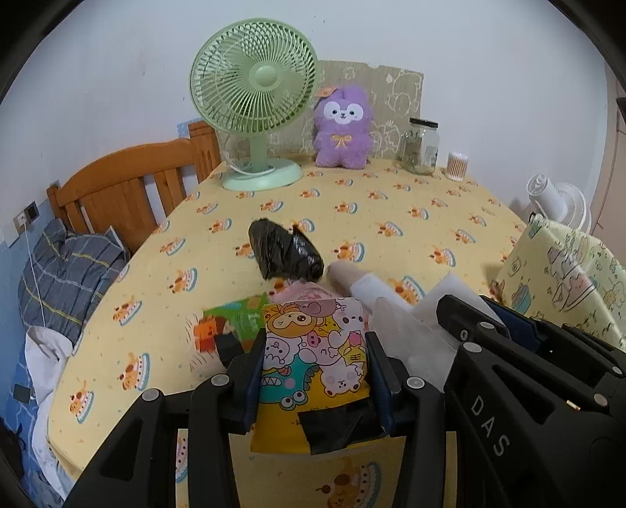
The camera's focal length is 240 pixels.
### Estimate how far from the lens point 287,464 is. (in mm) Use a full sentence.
Along the camera's viewing axis, point 287,464 is 112 millimetres out.

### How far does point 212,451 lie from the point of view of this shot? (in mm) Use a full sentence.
The camera sees point 212,451 at a depth of 44 millimetres.

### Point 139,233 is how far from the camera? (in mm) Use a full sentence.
The camera depth at point 139,233 is 711 millimetres.

